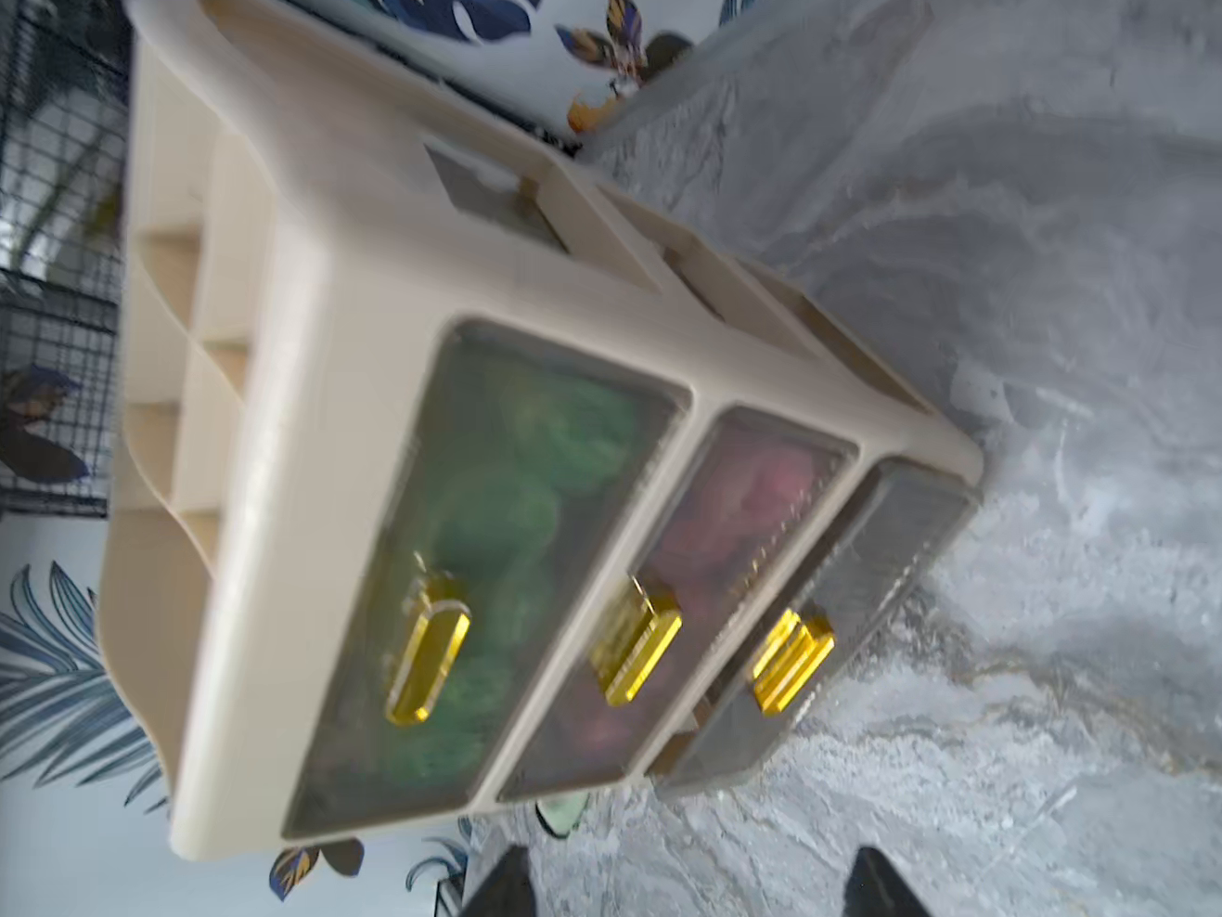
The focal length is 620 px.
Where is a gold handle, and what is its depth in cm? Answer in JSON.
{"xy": [799, 641], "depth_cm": 25.5}
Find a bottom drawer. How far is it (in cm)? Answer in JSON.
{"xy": [904, 513], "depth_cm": 23.5}
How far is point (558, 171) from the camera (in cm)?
21.3
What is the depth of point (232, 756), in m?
0.172
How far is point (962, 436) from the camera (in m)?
0.250
